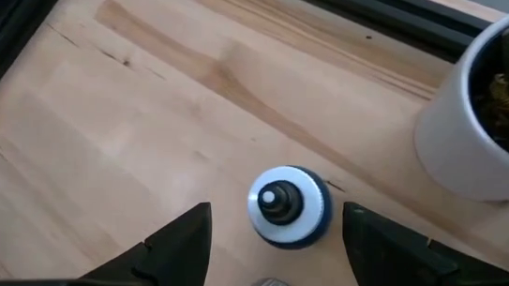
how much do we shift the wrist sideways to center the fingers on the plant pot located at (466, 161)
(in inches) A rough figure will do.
3 inches right

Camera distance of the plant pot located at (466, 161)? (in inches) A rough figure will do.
roughly 5 inches

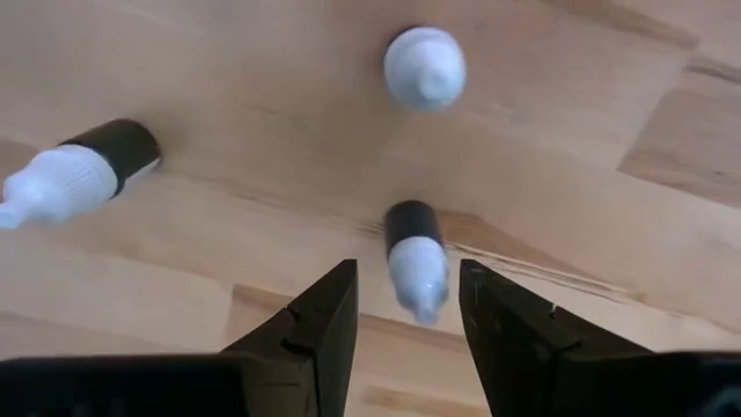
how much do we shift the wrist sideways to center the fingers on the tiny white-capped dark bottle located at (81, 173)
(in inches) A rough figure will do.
3 inches left

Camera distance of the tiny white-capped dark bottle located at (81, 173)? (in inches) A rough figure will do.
roughly 4 inches

